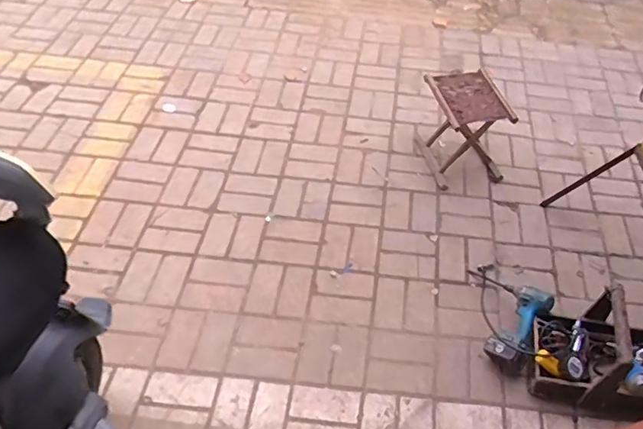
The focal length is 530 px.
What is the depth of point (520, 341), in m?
1.474
